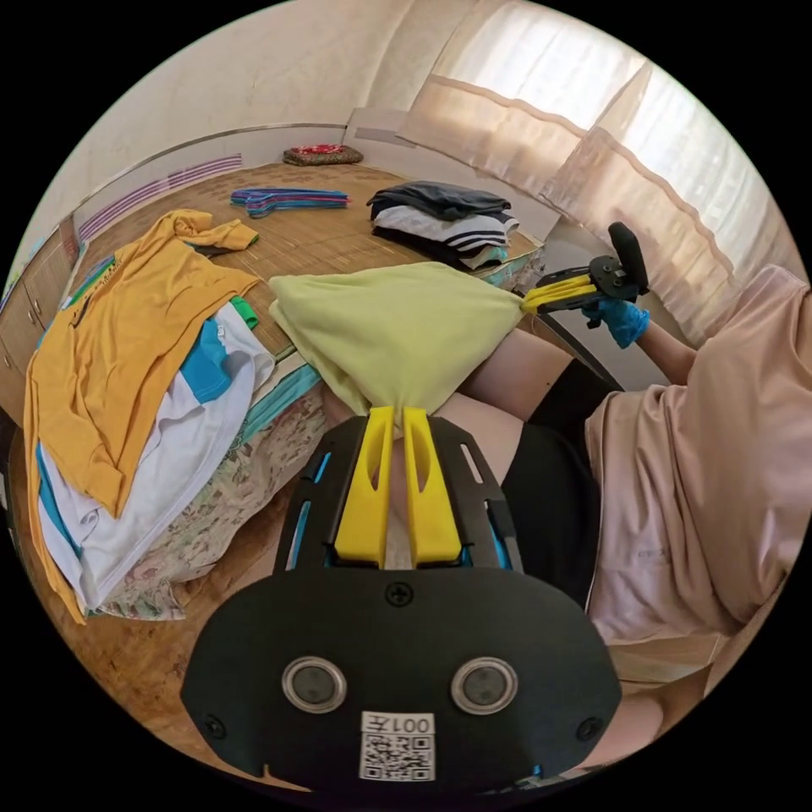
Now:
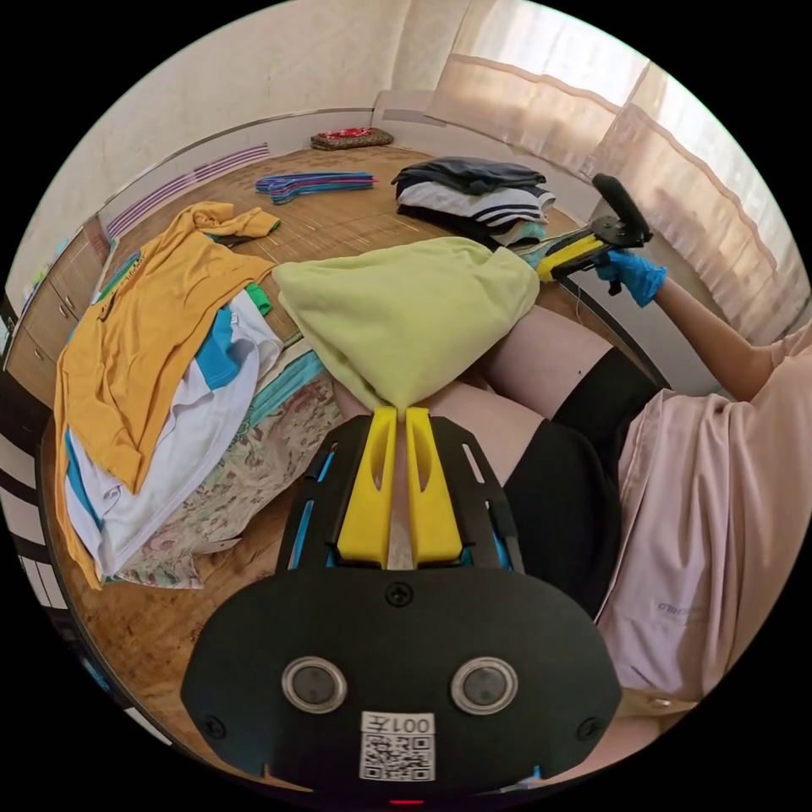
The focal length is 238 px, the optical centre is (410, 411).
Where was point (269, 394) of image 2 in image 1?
[263, 408]
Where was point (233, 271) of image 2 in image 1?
[216, 283]
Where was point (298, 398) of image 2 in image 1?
[286, 412]
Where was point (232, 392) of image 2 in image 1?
[225, 406]
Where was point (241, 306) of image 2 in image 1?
[227, 318]
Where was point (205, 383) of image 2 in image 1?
[194, 396]
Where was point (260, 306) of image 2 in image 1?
[248, 319]
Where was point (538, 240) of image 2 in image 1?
[500, 262]
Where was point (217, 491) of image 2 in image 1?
[203, 512]
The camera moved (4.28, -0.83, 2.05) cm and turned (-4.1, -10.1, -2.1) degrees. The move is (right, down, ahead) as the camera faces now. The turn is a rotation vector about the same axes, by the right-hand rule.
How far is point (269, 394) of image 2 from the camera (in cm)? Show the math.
In image 1: (263, 408)
Lens distortion: too large to triangulate
Depth ≈ 26.2 cm
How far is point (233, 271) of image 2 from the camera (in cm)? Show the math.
In image 1: (216, 283)
Lens distortion: too large to triangulate
Depth ≈ 31.4 cm
